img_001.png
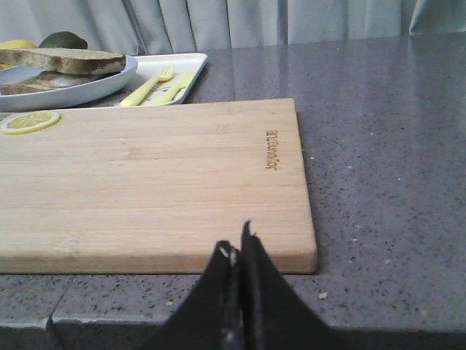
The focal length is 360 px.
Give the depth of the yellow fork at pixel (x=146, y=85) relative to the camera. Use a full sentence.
The z-distance from the camera to the yellow fork at pixel (x=146, y=85) is 50.3 centimetres.

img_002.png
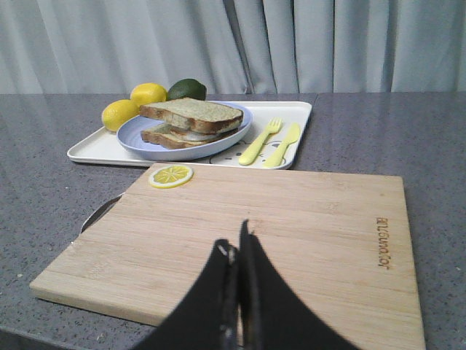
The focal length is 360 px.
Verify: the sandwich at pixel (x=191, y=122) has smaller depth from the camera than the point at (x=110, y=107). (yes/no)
Yes.

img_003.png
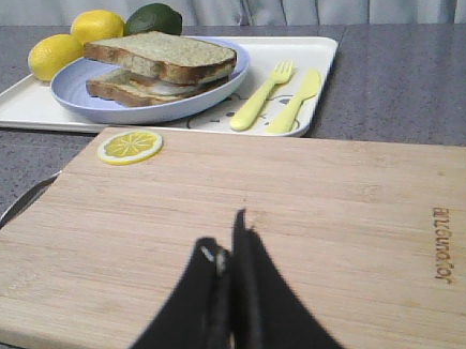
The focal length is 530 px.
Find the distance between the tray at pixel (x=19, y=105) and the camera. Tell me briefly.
The tray at pixel (x=19, y=105) sits 62.2 centimetres from the camera.

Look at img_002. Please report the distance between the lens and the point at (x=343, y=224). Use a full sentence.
The point at (x=343, y=224) appears at a camera distance of 35.6 centimetres.

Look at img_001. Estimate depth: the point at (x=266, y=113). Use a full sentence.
Measured from the camera, the point at (x=266, y=113) is 36.5 centimetres away.

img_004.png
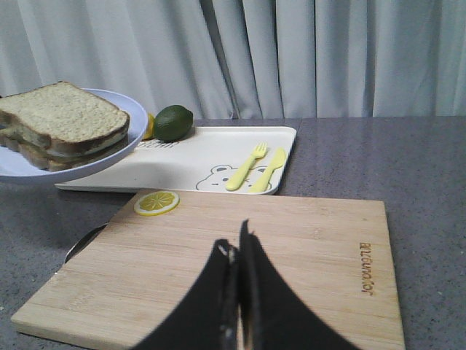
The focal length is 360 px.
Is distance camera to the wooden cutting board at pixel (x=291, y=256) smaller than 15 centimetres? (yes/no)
No.

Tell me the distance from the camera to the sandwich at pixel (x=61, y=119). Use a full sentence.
The camera is separated from the sandwich at pixel (x=61, y=119) by 41.9 centimetres.

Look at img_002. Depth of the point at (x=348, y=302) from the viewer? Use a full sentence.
From where the picture was taken, the point at (x=348, y=302) is about 27.6 centimetres away.

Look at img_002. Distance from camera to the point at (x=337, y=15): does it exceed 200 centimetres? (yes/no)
No.

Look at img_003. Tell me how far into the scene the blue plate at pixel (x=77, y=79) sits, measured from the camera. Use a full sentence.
The depth of the blue plate at pixel (x=77, y=79) is 62.1 centimetres.

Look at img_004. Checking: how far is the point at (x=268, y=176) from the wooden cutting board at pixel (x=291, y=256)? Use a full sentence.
A string stretched from the point at (x=268, y=176) to the wooden cutting board at pixel (x=291, y=256) would measure 19.6 centimetres.

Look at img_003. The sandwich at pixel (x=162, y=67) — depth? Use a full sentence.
From the lens, the sandwich at pixel (x=162, y=67) is about 51.4 centimetres away.

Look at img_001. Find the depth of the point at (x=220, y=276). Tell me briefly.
The depth of the point at (x=220, y=276) is 8.9 centimetres.

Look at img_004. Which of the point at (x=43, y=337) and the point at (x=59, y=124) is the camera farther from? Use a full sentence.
Ranking the point at (x=43, y=337) and the point at (x=59, y=124) by depth, the farther comes out as the point at (x=59, y=124).

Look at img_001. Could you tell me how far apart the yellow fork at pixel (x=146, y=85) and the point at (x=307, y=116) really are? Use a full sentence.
The yellow fork at pixel (x=146, y=85) and the point at (x=307, y=116) are 23.6 centimetres apart.

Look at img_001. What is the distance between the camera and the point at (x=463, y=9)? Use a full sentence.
From the lens, the point at (x=463, y=9) is about 66.3 centimetres away.

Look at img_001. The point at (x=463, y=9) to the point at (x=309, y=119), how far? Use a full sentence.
The segment joining the point at (x=463, y=9) and the point at (x=309, y=119) has a length of 50.0 centimetres.

